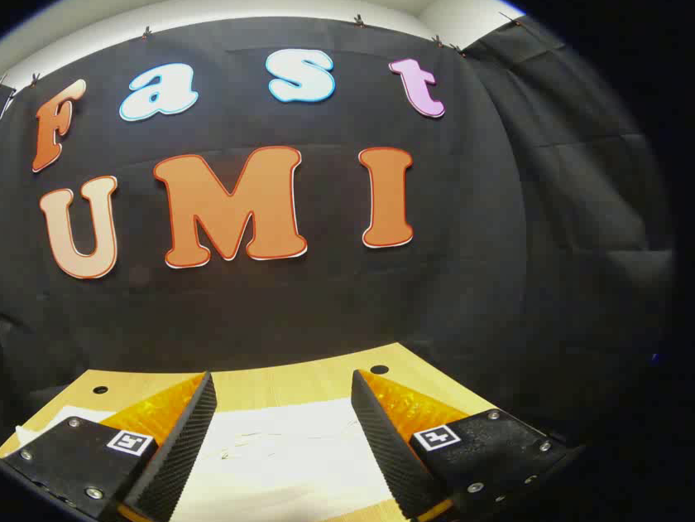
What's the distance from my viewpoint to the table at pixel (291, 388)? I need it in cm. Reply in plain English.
I'd estimate 62.8cm.
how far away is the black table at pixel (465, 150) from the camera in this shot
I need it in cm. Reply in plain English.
I can't spot any black table.
